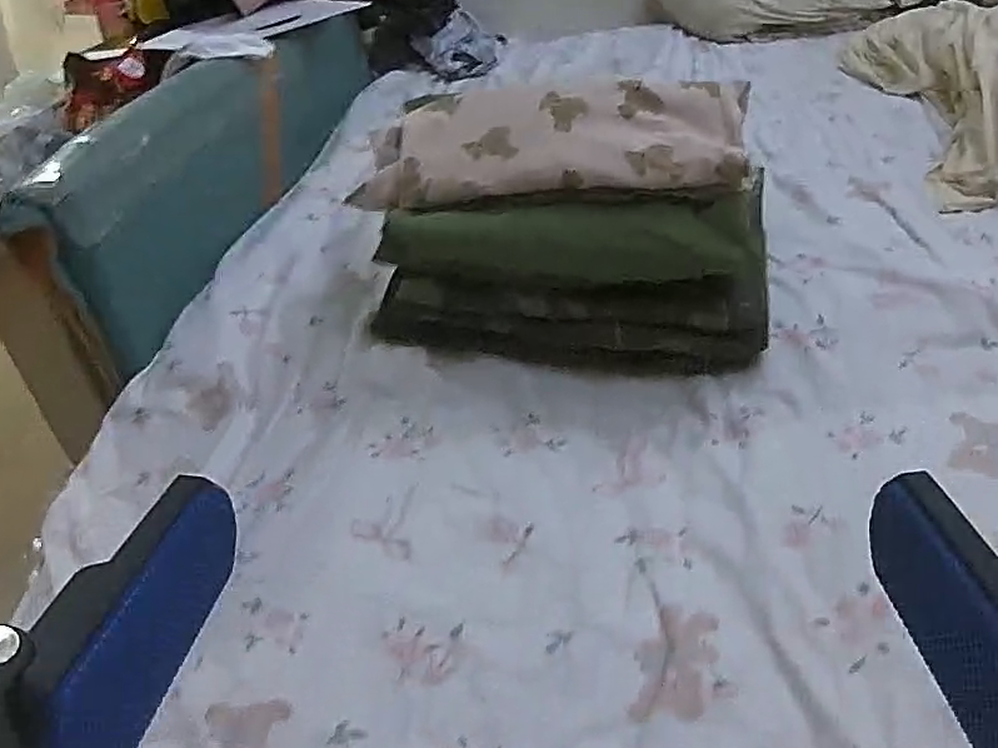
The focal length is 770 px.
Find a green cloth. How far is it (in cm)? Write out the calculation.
Position in the image: (503, 240)
Edges: (376, 257), (760, 227)
Size in pixels = √((760 - 376)² + (257 - 227)²) = 385 px
Physical size ≈ 30.5 cm
Distance = focal length · physical size / size in pixels = 770 · 30.5 / 385 = 61.0 cm
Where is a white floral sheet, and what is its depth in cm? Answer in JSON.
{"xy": [552, 698], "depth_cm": 36.6}
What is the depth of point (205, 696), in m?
0.363
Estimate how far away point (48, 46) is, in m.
2.525
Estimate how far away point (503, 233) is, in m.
0.570
